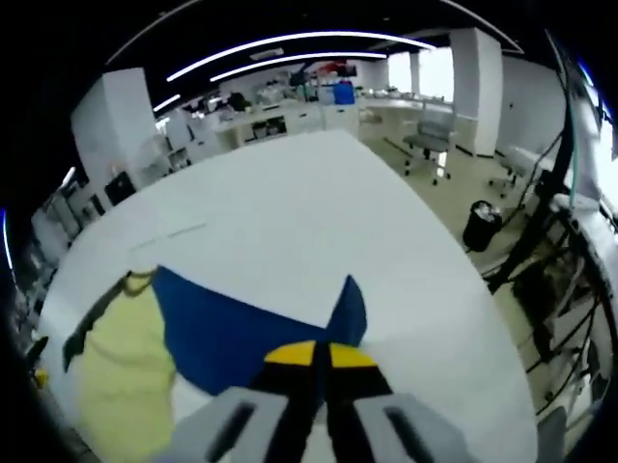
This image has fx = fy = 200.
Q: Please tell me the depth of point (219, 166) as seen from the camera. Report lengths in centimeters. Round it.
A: The depth is 67 centimeters.
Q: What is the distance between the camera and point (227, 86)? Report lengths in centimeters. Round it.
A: Point (227, 86) sits about 393 centimeters away.
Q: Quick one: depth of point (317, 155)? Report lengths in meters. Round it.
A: 0.57 meters.
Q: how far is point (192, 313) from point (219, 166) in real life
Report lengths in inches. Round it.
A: It comes to 25 inches.
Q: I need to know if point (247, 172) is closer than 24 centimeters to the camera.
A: No.
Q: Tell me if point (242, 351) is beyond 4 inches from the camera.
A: Yes.
